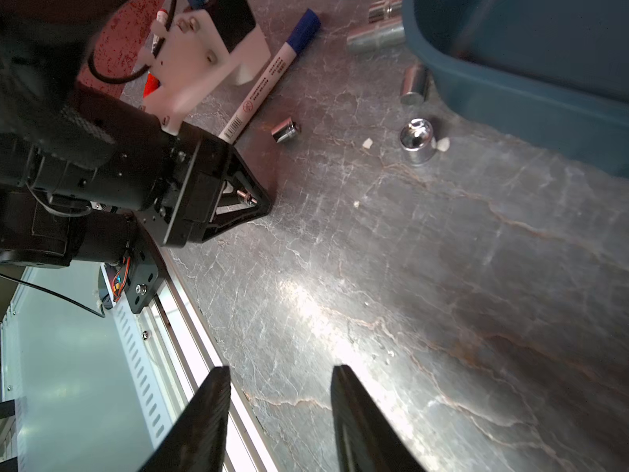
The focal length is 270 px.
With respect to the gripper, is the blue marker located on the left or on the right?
Right
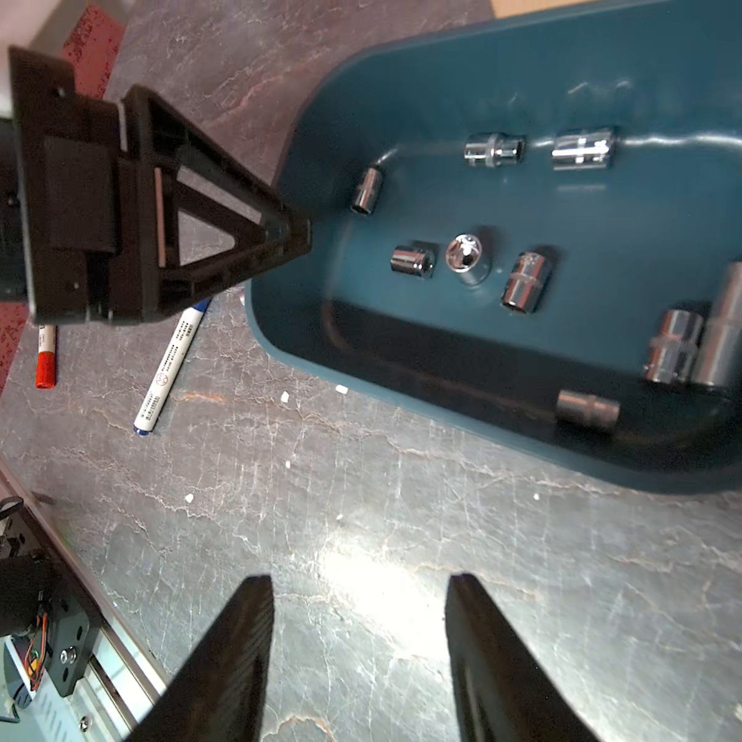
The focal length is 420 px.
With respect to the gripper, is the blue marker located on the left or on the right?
Left
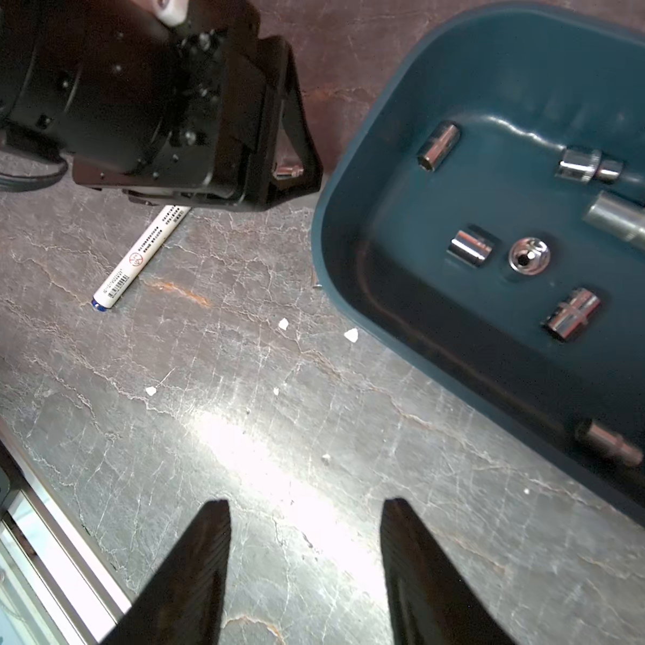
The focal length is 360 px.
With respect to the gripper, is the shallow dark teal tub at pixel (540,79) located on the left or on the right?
Right
